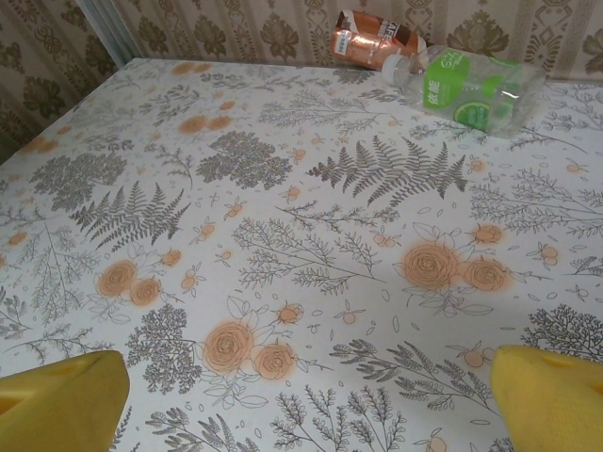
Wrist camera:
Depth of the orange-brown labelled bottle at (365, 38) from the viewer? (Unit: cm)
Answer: Around 44.0cm.
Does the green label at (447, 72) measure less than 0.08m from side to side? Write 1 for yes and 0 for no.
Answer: 1
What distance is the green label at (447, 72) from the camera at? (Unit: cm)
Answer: Around 35.8cm.
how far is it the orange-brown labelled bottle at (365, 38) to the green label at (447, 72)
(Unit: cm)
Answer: Around 13.1cm.
